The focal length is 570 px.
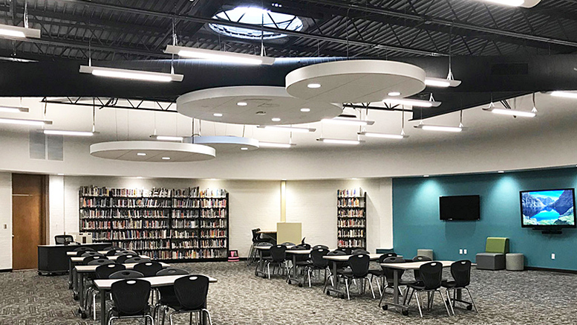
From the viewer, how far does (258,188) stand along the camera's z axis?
2188cm

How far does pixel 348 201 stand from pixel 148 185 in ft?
24.4

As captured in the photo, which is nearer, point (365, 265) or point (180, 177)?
point (365, 265)

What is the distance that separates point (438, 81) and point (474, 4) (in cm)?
425

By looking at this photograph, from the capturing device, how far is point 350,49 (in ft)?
52.7

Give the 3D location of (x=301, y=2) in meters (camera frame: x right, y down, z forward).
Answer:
(0.30, -3.56, 12.64)

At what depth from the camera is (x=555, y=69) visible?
1052 cm

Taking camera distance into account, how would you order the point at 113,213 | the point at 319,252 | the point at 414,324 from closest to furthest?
the point at 414,324, the point at 319,252, the point at 113,213

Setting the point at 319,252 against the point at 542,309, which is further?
the point at 319,252

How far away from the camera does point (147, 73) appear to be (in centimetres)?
908

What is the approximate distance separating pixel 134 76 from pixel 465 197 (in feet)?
42.7

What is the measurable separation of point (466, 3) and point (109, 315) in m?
10.1

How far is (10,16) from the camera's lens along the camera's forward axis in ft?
44.1

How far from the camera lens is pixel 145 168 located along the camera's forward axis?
770 inches

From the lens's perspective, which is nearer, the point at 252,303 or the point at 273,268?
the point at 252,303

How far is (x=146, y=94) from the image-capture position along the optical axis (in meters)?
11.0

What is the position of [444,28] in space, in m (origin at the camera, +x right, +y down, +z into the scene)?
(3.86, -3.31, 14.02)

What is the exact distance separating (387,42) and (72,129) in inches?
400

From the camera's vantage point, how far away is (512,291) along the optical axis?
12391 millimetres

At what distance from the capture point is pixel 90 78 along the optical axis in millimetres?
10375

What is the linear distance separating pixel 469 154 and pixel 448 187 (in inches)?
75.0

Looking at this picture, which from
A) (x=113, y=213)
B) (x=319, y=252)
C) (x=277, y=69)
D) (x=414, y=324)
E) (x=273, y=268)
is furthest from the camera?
(x=113, y=213)

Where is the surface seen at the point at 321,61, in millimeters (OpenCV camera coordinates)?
(637, -1968, 11039)
